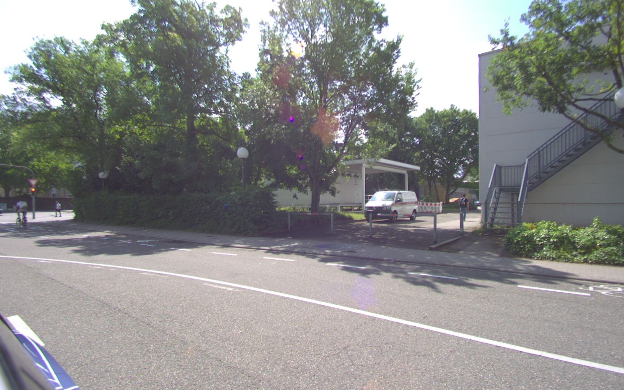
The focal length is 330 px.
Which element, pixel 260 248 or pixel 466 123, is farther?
pixel 466 123

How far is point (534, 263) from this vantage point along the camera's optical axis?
24.9ft

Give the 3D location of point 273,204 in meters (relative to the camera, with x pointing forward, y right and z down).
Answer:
(14.62, -1.71, 0.40)

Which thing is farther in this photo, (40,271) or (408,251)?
(408,251)

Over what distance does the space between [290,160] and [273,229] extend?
4.13 meters

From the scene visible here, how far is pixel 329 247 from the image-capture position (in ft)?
34.7

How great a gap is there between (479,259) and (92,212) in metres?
26.5

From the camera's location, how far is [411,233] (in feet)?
45.9

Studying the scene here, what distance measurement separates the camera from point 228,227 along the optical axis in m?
14.9

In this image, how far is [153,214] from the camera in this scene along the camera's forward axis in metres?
19.5

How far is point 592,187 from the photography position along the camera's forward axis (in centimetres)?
1293

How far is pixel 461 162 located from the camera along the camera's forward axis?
4192cm

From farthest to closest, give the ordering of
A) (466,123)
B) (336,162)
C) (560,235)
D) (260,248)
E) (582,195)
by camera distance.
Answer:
(466,123) → (336,162) → (582,195) → (260,248) → (560,235)

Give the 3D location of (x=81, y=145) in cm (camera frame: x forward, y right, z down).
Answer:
(2663, -1877, -392)

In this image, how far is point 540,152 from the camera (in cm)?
1296

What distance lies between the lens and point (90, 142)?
26866mm

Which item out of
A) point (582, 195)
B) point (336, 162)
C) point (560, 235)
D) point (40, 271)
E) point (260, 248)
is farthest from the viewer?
point (336, 162)

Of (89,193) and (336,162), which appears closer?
(336,162)

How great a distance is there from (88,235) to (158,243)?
6650mm

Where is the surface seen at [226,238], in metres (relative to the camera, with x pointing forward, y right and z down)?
(13.85, -3.59, 1.78)

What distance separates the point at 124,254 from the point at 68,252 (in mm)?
2072

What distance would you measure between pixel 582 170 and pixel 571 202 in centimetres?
128

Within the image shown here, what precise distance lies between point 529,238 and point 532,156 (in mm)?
6948
